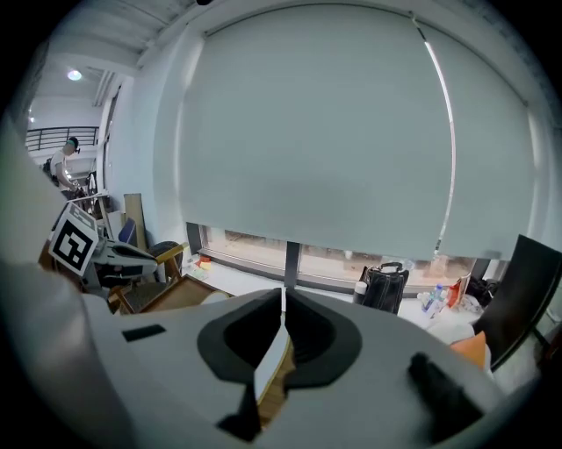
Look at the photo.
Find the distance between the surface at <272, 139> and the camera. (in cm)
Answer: ~59.9 cm
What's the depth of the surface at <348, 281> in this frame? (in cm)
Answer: ~85.8 cm
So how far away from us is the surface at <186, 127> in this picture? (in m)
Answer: ~0.719 m
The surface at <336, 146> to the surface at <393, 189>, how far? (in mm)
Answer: ~336 mm
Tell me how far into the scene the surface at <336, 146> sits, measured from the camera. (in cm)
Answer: ~53.2 cm
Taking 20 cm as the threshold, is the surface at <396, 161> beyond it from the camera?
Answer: yes
